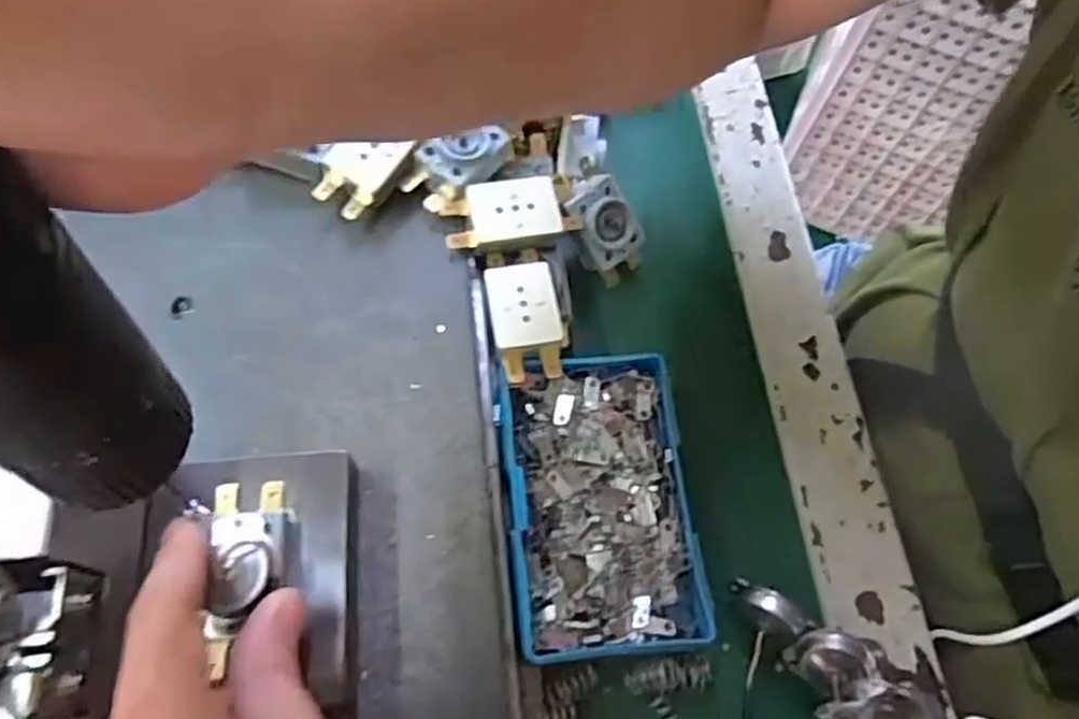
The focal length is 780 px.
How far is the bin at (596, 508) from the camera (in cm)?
30.6
